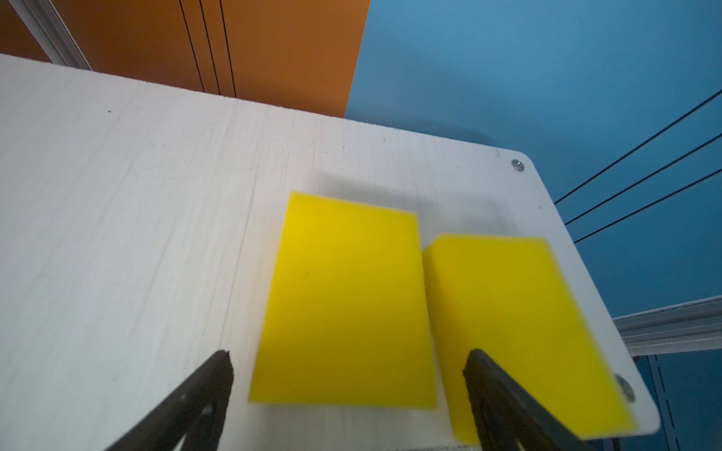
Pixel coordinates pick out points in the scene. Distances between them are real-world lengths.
I want to know how far pixel (x=425, y=58) is from pixel (x=520, y=290). Answer: 259 millimeters
How far is pixel (x=306, y=179) from pixel (x=179, y=76)? Answer: 478 millimeters
Pixel (x=205, y=327): more than 200 millimeters from the lens or not? Reply YES or NO. Answer: NO
Guess how far pixel (x=520, y=290) is from the lens. Answer: 125 millimeters
Looking at this photo, is pixel (x=306, y=179) farther from the camera than pixel (x=532, y=372)? Reply YES or NO. Answer: YES
